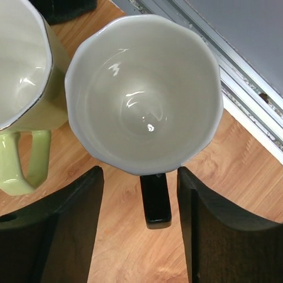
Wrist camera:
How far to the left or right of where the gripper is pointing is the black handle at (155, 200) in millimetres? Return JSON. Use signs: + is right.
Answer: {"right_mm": 9}
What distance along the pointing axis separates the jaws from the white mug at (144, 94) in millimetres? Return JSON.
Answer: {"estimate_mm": 25}
